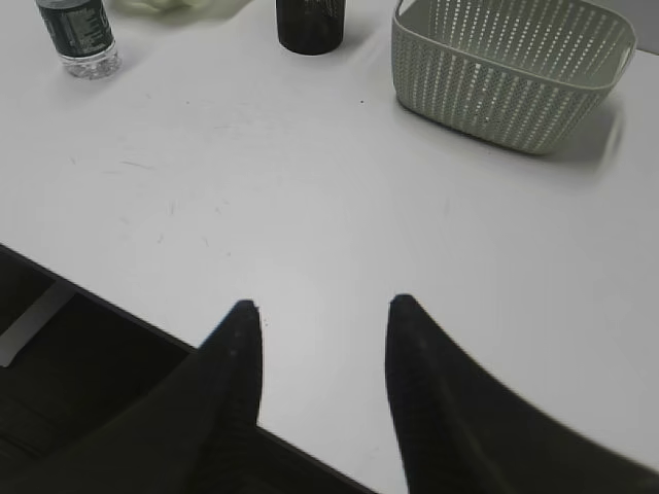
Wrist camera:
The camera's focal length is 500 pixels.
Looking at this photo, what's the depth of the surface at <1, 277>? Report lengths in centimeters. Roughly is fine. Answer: 118cm.
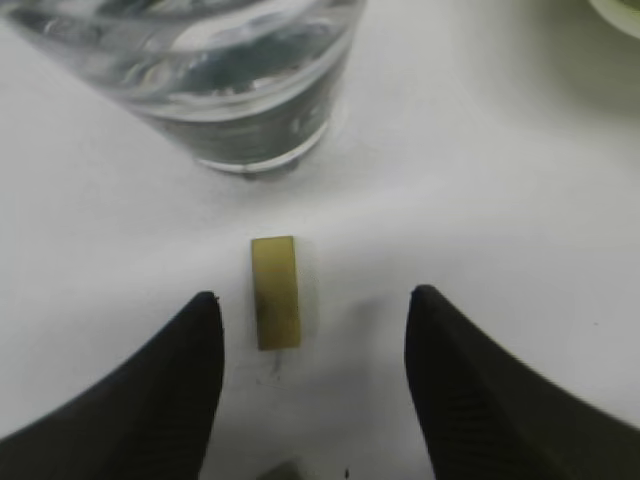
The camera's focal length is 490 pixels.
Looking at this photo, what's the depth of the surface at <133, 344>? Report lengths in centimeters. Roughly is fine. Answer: 15cm.
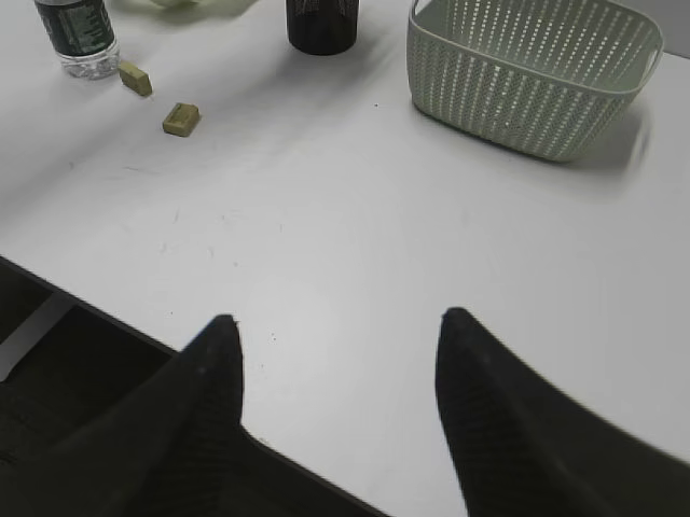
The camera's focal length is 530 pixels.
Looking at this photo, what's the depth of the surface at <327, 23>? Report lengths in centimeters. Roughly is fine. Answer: 55cm.
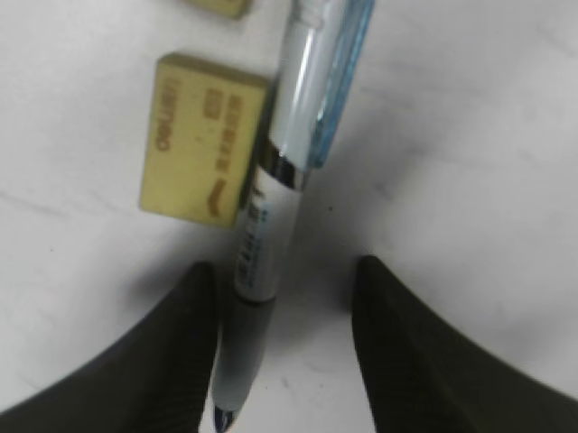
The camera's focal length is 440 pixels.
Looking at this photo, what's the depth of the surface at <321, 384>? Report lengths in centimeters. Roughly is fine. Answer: 13cm.
